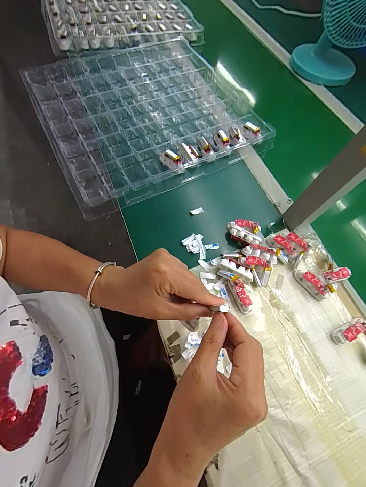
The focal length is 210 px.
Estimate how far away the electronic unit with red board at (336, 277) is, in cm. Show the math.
Opposite edges: (320, 280), (350, 271)
Physical size ≈ 5.6 cm
Size in pixels = √((350 − 320)² + (280 − 271)²) = 31 px
Depth = focal length × physical size / size in pixels = 210 × 5.6 / 31 = 37.9 cm
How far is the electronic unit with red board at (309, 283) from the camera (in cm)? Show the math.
Opposite edges: (297, 270), (325, 298)
Physical size ≈ 6.8 cm
Size in pixels = √((325 − 297)² + (298 − 270)²) = 40 px
Depth = focal length × physical size / size in pixels = 210 × 6.8 / 40 = 35.7 cm
